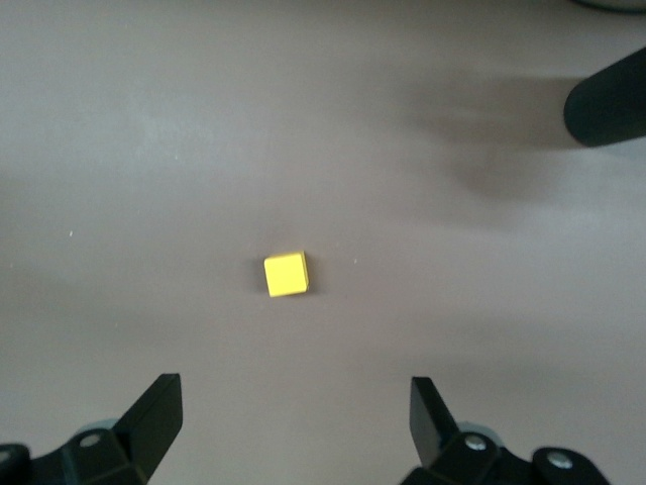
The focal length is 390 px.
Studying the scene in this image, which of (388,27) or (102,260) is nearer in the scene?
(388,27)

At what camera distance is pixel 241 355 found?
0.573 m

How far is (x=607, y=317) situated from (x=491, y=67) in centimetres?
39.1

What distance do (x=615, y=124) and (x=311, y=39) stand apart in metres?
0.388

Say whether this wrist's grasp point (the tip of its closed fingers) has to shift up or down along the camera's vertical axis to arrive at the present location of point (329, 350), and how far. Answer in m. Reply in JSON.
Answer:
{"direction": "down", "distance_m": 0.095}

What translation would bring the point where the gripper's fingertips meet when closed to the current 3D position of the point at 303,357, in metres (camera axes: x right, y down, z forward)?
(-0.022, 0.105, 0.407)

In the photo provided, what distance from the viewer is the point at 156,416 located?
12.7 centimetres

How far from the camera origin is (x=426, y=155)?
542 millimetres

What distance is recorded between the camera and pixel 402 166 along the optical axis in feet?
1.786

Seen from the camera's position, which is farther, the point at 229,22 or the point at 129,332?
the point at 129,332

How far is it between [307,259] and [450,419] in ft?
1.468

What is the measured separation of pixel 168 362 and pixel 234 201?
0.258 metres

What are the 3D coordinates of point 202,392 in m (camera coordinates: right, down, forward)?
(-0.183, 0.221, 0.579)

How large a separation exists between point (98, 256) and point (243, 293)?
219 millimetres

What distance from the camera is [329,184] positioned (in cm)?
54.9

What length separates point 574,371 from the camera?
56.2cm

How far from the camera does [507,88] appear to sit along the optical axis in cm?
53.2

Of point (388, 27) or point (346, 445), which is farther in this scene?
point (346, 445)

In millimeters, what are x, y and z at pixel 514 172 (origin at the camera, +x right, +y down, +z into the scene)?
(263, -100, 541)

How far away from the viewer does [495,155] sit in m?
0.540

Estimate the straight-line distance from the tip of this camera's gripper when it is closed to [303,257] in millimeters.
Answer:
370

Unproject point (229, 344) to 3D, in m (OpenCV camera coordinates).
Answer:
(-0.141, 0.146, 0.572)

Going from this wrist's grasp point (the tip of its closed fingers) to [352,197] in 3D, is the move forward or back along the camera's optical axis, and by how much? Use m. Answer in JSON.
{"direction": "forward", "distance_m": 0.386}

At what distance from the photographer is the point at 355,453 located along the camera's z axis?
1.904 feet

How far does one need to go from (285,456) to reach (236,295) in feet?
0.834
